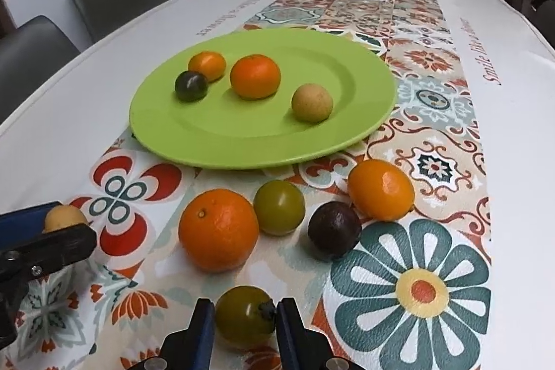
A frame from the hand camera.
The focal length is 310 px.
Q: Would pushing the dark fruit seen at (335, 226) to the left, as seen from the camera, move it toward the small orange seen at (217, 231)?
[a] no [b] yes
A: b
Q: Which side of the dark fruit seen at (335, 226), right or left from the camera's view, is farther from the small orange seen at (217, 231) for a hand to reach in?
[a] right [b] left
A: a
